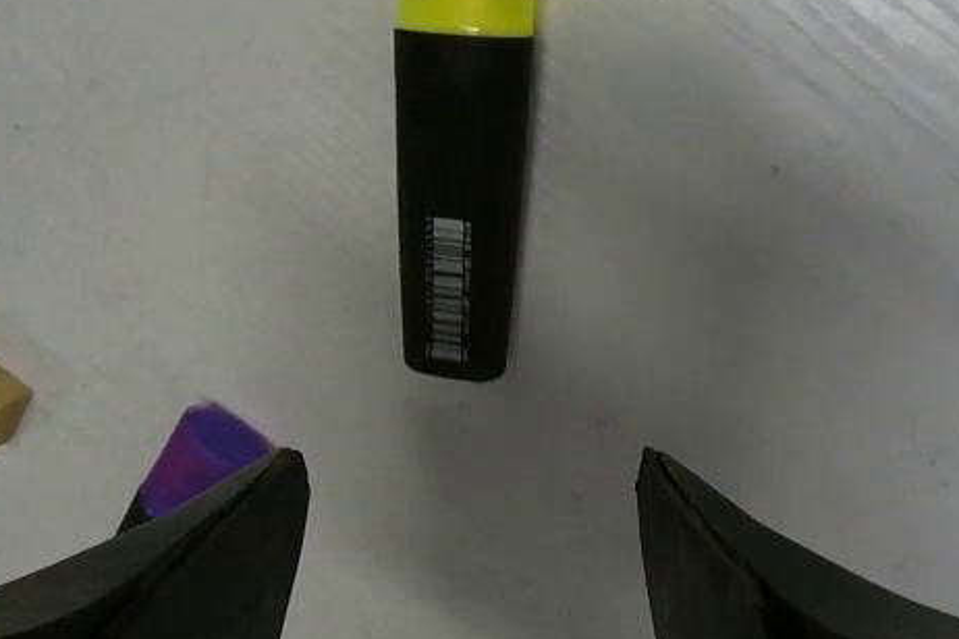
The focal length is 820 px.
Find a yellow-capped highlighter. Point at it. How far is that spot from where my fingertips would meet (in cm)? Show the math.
Where the fingertips would meet: at (470, 470), depth ≈ 14.9 cm
Yellow-capped highlighter: at (466, 34), depth ≈ 15.0 cm
Forward = object depth - fingertip depth = 15.0 - 14.9 = 0.1 cm
Right of the fingertips ≈ -0.1 cm
Down from the fingertips ≈ -8.0 cm
Distance = √(forward² + right² + down²) = √(0.1² + (-0.1)² + (-8.0)²) = 8.0 cm
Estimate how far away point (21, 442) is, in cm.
23.9
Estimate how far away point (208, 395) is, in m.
0.215
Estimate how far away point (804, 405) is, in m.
0.178
